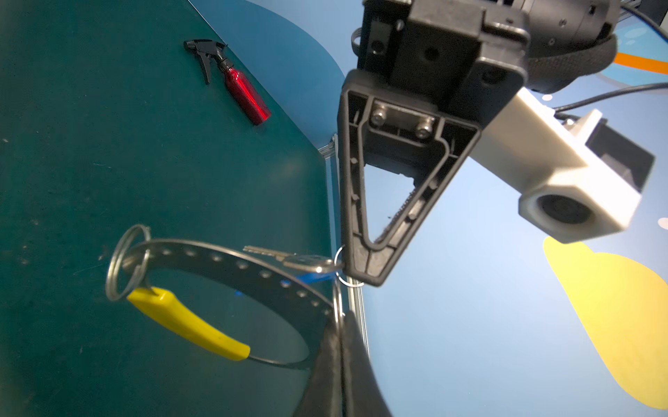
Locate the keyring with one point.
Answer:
[231, 265]

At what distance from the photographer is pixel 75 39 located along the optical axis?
0.290m

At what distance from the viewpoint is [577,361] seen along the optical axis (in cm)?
39.1

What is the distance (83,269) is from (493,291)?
65.3cm

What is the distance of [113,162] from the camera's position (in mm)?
286

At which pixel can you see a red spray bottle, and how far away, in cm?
(242, 90), 52.1 cm

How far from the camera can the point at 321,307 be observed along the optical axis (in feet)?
0.324

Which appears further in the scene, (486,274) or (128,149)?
(486,274)

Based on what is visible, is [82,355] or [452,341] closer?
[82,355]

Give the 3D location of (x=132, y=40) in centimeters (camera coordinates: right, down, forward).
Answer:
(-31.3, -21.7, 35.7)

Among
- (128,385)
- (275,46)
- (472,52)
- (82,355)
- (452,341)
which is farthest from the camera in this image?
(275,46)

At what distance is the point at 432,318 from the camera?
530mm

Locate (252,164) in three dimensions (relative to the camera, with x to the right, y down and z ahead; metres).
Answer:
(-0.186, -0.055, 0.519)

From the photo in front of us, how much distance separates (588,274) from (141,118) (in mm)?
790

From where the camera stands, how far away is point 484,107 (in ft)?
0.350

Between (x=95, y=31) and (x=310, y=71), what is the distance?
1.568 feet

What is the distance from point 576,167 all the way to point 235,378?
16.98 inches

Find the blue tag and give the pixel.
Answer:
[314,277]

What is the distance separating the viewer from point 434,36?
0.099 m

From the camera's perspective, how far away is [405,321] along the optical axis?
1.819 ft

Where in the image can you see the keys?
(289,258)
